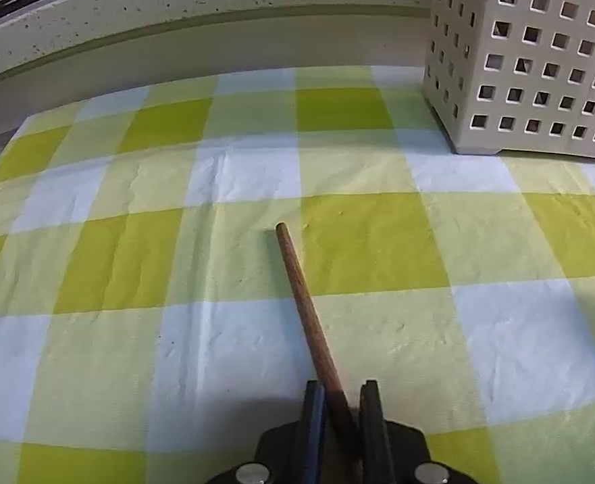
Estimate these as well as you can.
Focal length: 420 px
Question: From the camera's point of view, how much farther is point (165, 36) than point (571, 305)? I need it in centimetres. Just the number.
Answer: 13.0

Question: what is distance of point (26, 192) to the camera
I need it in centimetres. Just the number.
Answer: 22.6

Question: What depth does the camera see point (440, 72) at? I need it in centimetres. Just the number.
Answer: 22.1

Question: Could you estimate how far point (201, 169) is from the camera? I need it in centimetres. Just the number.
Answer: 21.9

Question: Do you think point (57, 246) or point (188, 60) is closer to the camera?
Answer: point (57, 246)

